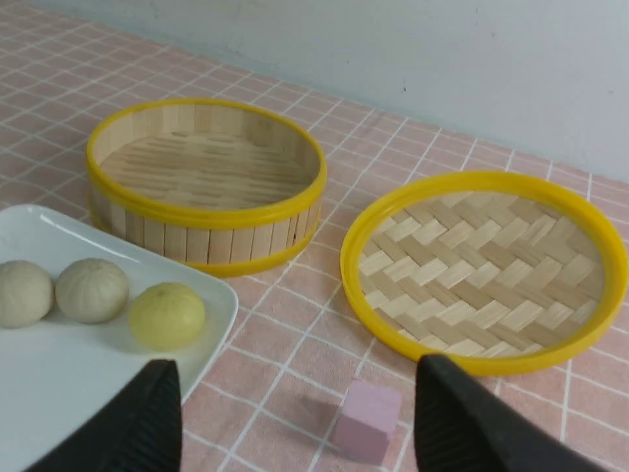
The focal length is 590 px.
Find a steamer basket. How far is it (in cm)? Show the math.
Location: (206, 168)
Edge pixels: (91, 135), (316, 222)
Size in pixels = √((316 - 91)² + (222 - 135)²) = 241 px
Physical size ≈ 22.5 cm
Distance from the camera = focal length × physical size / size in pixels = 590 × 22.5 / 241 = 55.1 cm
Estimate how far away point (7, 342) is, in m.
0.423
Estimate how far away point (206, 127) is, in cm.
65.5
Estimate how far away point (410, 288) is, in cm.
51.4
